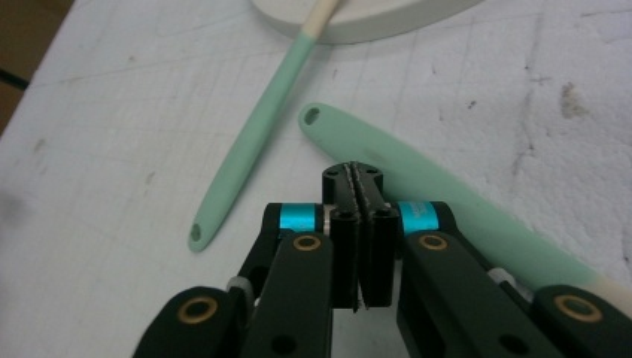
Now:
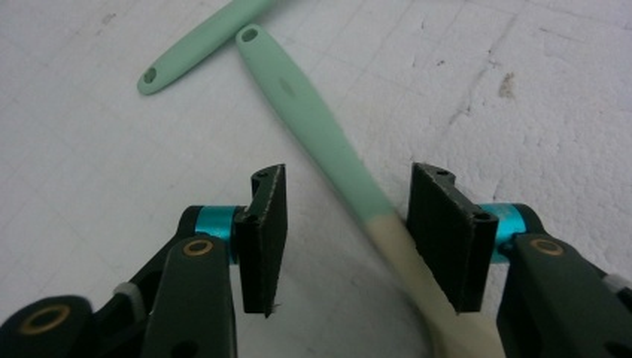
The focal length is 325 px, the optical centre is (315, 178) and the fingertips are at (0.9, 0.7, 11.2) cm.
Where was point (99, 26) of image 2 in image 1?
[144, 187]
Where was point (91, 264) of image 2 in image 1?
out of view
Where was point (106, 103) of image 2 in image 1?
[163, 261]
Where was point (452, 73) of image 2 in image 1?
[491, 112]
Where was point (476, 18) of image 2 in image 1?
[492, 38]
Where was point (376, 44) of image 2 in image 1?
[390, 111]
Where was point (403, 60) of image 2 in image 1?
[426, 118]
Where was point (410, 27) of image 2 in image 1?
[421, 78]
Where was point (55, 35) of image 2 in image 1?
[116, 207]
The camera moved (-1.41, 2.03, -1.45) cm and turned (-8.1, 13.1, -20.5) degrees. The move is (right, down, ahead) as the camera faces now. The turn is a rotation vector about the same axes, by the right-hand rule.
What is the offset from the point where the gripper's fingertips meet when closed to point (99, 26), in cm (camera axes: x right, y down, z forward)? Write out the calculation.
Match in image 1: (144, 187)
Lens distortion: small
Without the rotation = (144, 187) rotated by (8.1, -13.1, 20.5) degrees = (49, 52)
Disparity in x = 49 - 99 = -50 px
Pixels from centre = 49 - 315 = -266 px
Depth = (focal length * move right - pixels from centre * move ahead) / disparity = (325 * (-1.41) - (-266) * (-1.45)) / (-50) = (-458.25 - 385.7) / (-50) = -843.95 / (-50) = 16.9 cm
Right of the camera ≈ -11.4 cm
Down from the camera ≈ -8.0 cm
From the fingertips = (right, down, depth) - fingertips = (-11.4, -8.0, 16.9) - (0.9, 0.7, 11.2) = (-12.3, -8.7, 5.7) cm
Would closing now pinch that exact spot? no
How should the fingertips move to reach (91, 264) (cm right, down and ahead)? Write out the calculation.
Match in image 1: out of view, so can't triangulate
Estimated depth ≈ 12.2 cm
Right of the camera = (x - centre x) * depth / focal length = (91 - 315) * 12.2 / 325 = -8.4 cm
Down from the camera = (y - centre y) * depth / focal length = (264 - 178) * 12.2 / 325 = 3.2 cm
From the fingertips = (right, down, depth) - fingertips = (-8.4, 3.2, 12.2) - (0.9, 0.7, 11.2) = (-9.3, 2.5, 1.0) cm
Would closing now pinch that exact spot? no
